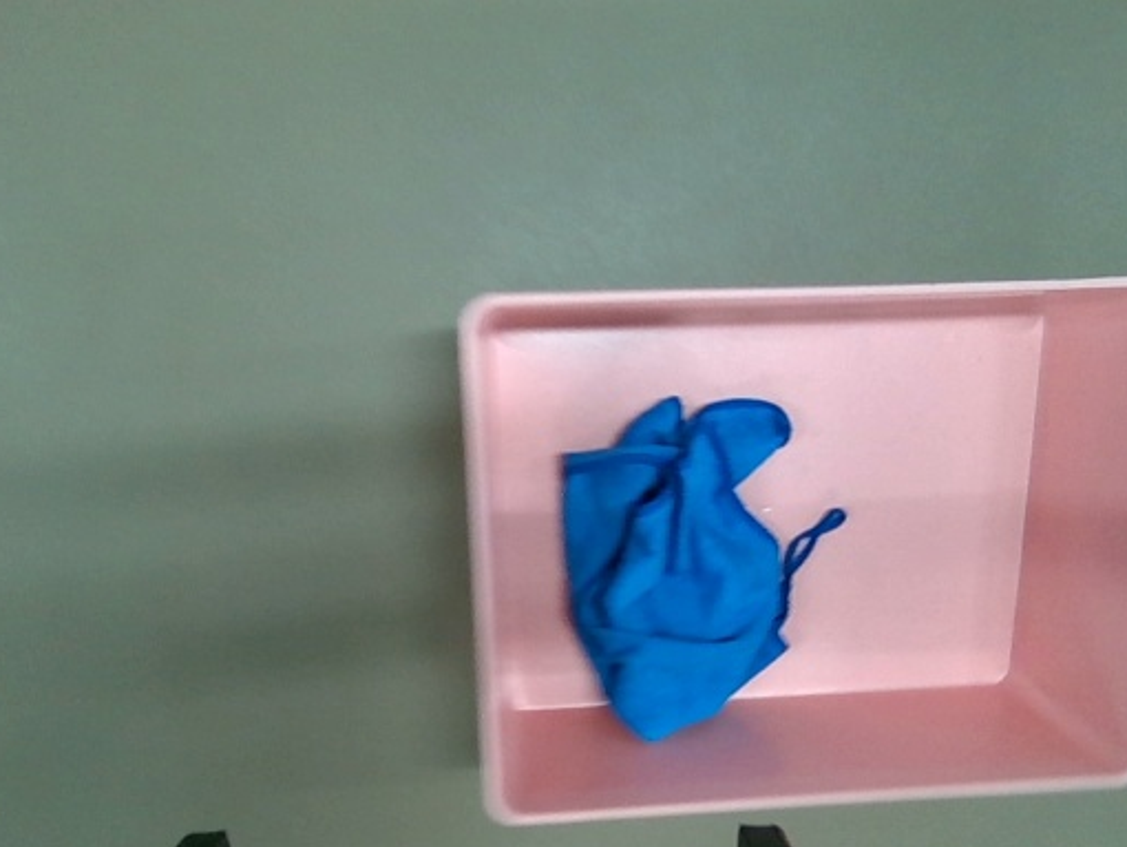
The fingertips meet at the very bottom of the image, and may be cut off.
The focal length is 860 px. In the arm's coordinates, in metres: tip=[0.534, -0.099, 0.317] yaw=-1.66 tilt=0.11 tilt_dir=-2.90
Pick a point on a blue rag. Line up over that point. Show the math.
Blue rag: at (681, 582)
Spot straight below the gripper: (496, 521)
Offset right in the picture ≈ 0.096 m
Offset up in the picture ≈ -0.029 m
Picture right, in the arm's axes = (cos(yaw), sin(yaw)) = (cos(-1.66), sin(-1.66)) = (-0.089, -0.996)
Picture up, in the arm's axes = (-sin(yaw), cos(yaw)) = (0.996, -0.089)
Move = offset right × picture right + offset up × picture up = 0.096 × (-0.089, -0.996) + (-0.029) × (0.996, -0.089) = (-0.037, -0.093) m
New position = tip + move = (0.534, -0.099) + (-0.037, -0.093) = (0.497, -0.192) m
Distance to move = √((-0.037)² + (-0.093)²) = 0.100 m
Lined up to begin with (within 0.02 m)? 0.100 ≥ 0.02, so no
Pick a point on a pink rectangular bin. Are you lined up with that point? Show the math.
Pink rectangular bin: at (1002, 430)
Spot straight below the gripper: (496, 521)
Offset right in the picture ≈ 0.277 m
Offset up in the picture ≈ 0.045 m
Picture right, in the arm's axes = (cos(yaw), sin(yaw)) = (cos(-1.66), sin(-1.66)) = (-0.089, -0.996)
Picture up, in the arm's axes = (-sin(yaw), cos(yaw)) = (0.996, -0.089)
Move = offset right × picture right + offset up × picture up = 0.277 × (-0.089, -0.996) + 0.045 × (0.996, -0.089) = (0.020, -0.280) m
New position = tip + move = (0.534, -0.099) + (0.020, -0.280) = (0.554, -0.379) m
Distance to move = √(0.020² + (-0.280)²) = 0.281 m
Lined up (within 0.02 m)? 0.281 ≥ 0.02, so no
